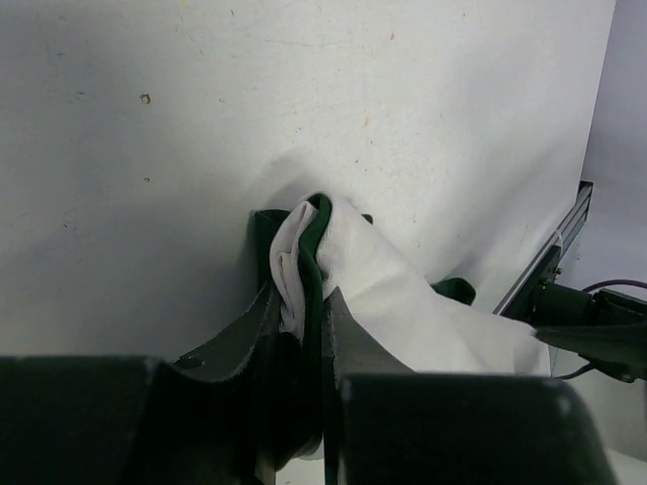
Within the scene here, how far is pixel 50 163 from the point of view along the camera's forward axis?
98 millimetres

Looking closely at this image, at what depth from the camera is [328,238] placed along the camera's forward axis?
0.142 metres

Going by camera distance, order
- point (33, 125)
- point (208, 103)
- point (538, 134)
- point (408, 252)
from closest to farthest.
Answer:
1. point (33, 125)
2. point (208, 103)
3. point (408, 252)
4. point (538, 134)

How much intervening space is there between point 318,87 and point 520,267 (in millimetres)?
390

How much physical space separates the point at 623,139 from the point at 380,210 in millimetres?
594

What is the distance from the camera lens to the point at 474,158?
28.7 cm

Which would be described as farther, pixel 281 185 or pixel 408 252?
pixel 408 252

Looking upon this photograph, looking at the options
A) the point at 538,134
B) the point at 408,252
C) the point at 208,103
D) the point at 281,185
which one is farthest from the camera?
the point at 538,134

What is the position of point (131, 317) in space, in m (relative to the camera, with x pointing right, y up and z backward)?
(-0.060, -0.023, -0.125)

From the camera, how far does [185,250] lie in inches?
5.23

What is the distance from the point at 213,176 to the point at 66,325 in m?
0.063

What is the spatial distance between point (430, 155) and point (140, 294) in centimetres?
18.1

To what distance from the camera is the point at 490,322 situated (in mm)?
254

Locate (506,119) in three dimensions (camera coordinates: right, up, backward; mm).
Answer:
(148, 100, -314)

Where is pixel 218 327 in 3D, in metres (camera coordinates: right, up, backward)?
(-0.040, -0.032, -0.152)

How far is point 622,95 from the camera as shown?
1.878ft

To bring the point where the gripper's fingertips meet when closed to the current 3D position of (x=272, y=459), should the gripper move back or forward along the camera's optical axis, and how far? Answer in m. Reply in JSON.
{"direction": "back", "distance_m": 0.051}

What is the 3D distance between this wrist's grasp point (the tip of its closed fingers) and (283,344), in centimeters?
3.6

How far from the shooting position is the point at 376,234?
0.537 feet

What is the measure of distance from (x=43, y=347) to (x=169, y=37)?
0.093 m

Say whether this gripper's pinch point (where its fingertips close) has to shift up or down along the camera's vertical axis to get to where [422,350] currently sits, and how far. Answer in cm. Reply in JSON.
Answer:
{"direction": "down", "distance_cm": 2.8}

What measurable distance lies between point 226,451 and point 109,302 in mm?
77

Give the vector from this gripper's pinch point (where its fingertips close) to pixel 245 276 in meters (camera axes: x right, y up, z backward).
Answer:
(-0.024, 0.005, -0.006)

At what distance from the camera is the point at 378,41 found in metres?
0.177

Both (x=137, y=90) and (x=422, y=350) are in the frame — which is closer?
(x=137, y=90)

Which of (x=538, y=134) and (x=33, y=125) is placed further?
(x=538, y=134)

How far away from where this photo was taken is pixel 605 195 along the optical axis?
2.141ft
